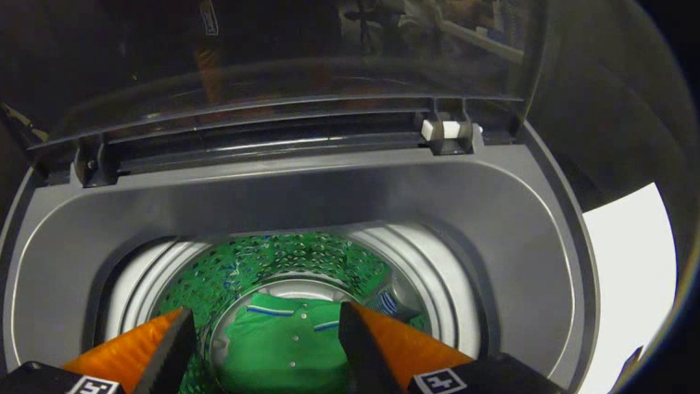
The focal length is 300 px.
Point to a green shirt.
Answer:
[280,355]

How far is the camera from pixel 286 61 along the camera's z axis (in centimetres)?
17.0

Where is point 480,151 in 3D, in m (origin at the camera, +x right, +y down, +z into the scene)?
(0.099, -0.036, 0.202)

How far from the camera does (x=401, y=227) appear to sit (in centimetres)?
23.8

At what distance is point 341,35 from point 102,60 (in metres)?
0.163

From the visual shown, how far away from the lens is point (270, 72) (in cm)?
17.4

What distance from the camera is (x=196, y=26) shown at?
13.4 cm

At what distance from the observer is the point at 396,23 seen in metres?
0.161

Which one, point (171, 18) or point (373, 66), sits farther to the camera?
point (373, 66)

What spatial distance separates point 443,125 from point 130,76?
22.3 cm

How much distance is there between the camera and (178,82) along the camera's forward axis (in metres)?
0.160

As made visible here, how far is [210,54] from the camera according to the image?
0.152 meters

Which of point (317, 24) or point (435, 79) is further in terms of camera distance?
point (435, 79)

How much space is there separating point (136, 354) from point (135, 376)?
17 millimetres

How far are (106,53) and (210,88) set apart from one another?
0.273ft

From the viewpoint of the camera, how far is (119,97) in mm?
153

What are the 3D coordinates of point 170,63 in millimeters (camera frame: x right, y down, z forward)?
(-110, -101, 148)

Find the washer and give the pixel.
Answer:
[517,238]

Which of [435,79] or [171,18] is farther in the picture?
[435,79]

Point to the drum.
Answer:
(220,277)
